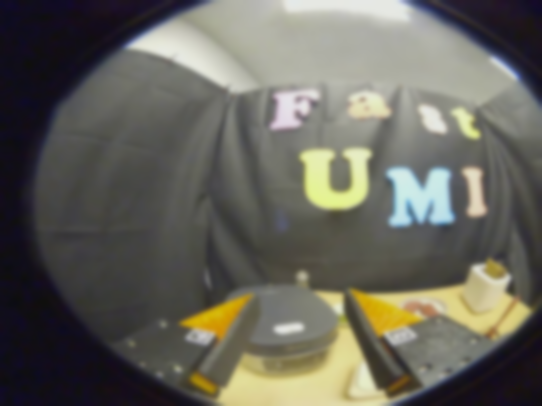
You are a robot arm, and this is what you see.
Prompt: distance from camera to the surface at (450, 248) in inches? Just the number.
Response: 20.4

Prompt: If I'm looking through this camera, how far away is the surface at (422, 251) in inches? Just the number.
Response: 23.4

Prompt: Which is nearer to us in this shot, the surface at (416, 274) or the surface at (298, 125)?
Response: surface at (416, 274)

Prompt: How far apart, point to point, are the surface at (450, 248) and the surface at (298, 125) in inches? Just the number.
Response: 43.8

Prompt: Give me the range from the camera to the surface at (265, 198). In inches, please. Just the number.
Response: 35.6

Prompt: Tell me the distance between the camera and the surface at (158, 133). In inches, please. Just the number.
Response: 29.1

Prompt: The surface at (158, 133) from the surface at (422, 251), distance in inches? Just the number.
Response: 57.5

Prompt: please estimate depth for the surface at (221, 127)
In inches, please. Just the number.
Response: 43.2

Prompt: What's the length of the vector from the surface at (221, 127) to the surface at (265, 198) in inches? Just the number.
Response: 26.4

